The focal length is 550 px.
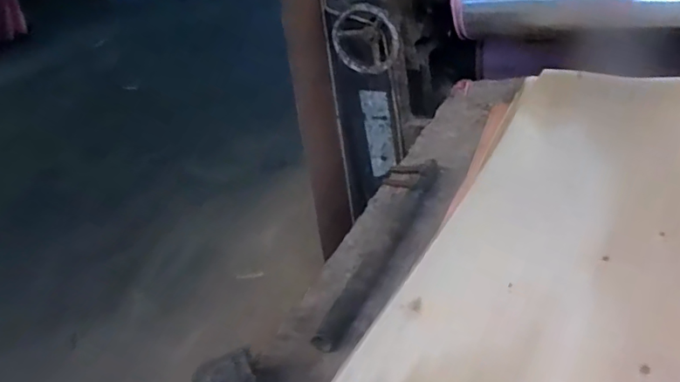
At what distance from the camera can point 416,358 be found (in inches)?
24.79

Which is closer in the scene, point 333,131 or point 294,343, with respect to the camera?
point 294,343

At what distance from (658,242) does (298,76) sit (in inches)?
33.72

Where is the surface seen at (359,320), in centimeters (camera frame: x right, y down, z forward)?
(3.4, 19.3, 85.2)

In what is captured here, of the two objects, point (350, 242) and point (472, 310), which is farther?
point (350, 242)

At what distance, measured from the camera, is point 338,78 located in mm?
1398

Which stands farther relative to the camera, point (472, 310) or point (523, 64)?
point (523, 64)

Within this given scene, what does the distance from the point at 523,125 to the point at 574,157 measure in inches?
6.12

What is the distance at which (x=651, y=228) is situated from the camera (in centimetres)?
76.7

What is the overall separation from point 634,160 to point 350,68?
68.5 cm

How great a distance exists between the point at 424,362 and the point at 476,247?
21.8cm

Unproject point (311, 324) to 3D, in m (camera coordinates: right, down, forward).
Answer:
(-0.037, 0.194, 0.847)

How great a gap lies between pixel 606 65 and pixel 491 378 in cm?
99.2

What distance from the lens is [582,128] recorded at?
40.65 inches

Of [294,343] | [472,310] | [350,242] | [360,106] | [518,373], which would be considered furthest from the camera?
[360,106]

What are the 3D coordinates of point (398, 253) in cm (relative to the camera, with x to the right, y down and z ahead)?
(10.5, 10.6, 95.7)

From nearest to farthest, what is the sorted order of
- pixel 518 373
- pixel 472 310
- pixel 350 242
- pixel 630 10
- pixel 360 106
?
pixel 518 373, pixel 472 310, pixel 350 242, pixel 630 10, pixel 360 106

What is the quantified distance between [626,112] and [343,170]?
779 mm

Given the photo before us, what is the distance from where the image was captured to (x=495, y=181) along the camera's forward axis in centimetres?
91.0

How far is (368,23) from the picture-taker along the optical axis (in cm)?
124.5

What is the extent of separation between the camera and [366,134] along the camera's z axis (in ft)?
4.825

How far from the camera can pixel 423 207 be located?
105.6cm

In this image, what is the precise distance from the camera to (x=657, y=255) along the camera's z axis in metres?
0.726
